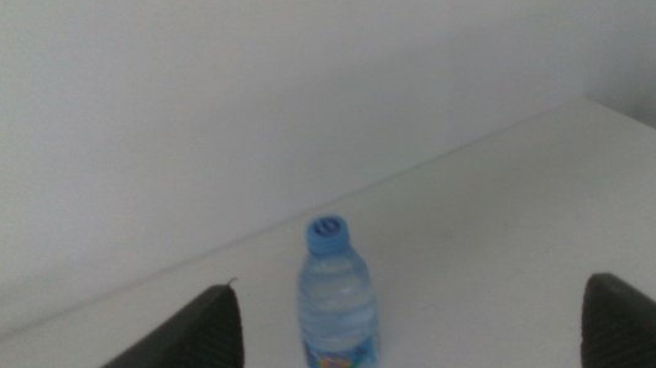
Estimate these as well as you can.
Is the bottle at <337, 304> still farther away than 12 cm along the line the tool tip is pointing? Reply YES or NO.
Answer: YES
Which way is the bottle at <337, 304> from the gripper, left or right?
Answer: left
